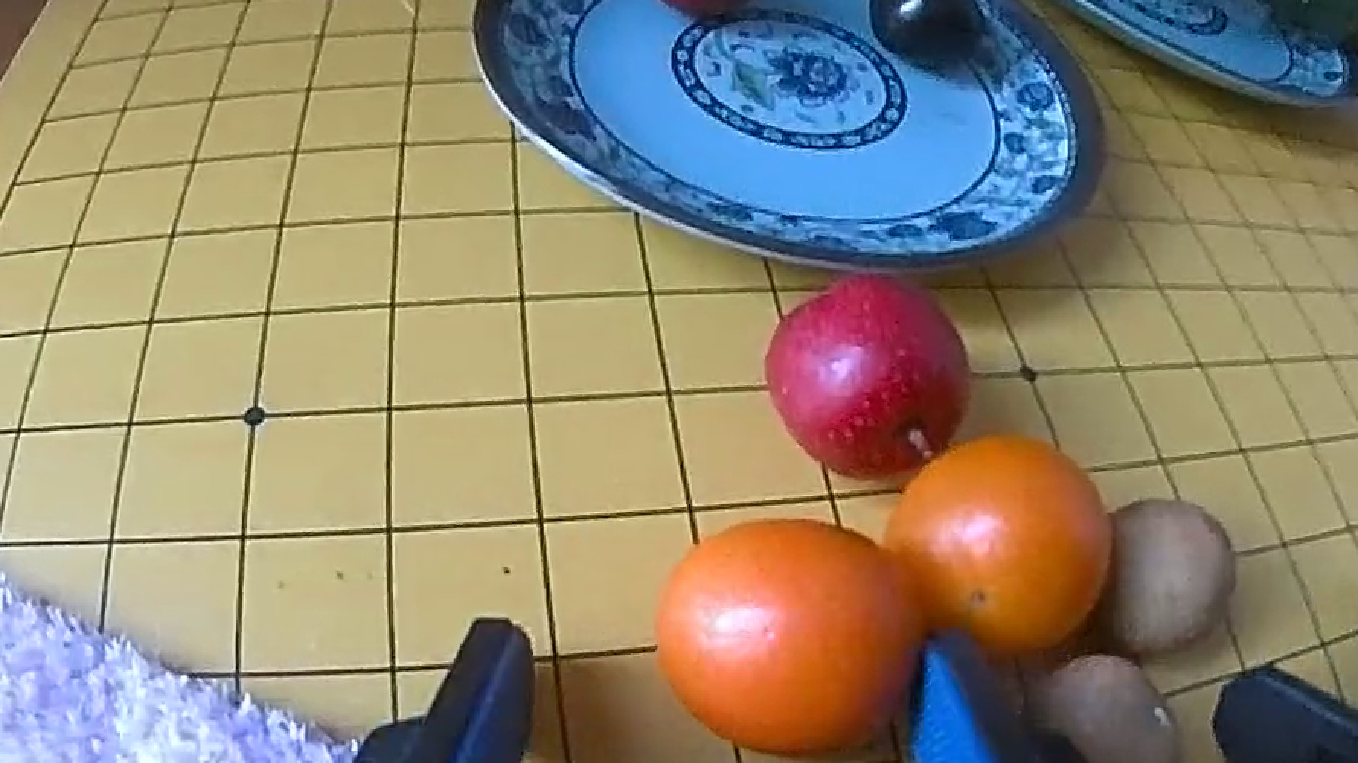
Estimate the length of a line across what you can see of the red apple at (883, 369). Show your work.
True span ~ 3.0 cm
Endpoints: (791, 435), (950, 322)
Span in the image = sqrt((950 - 791)**2 + (435 - 322)**2) = 195 px
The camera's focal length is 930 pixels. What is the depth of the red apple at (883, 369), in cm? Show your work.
Depth = focal length * true span / span in the image = 930 * 3.0 / 195 = 14.3 cm
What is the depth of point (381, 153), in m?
0.18
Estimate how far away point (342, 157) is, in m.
0.18
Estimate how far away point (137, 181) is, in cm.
16.7
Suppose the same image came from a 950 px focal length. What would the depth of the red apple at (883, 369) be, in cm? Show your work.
Depth = focal length * true span / span in the image = 950 * 3.0 / 195 = 14.6 cm
